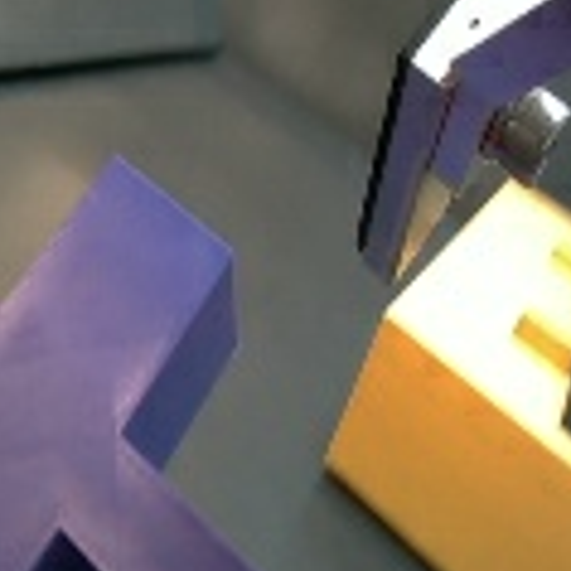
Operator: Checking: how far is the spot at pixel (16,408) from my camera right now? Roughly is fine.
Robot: That's 13 cm.
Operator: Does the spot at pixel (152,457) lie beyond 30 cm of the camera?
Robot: no
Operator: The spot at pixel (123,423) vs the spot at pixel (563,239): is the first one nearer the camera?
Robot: yes
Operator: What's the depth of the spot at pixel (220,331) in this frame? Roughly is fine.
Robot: Close to 15 cm.
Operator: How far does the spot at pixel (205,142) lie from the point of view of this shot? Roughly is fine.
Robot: Around 46 cm.
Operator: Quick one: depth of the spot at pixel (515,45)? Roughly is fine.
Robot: 10 cm.
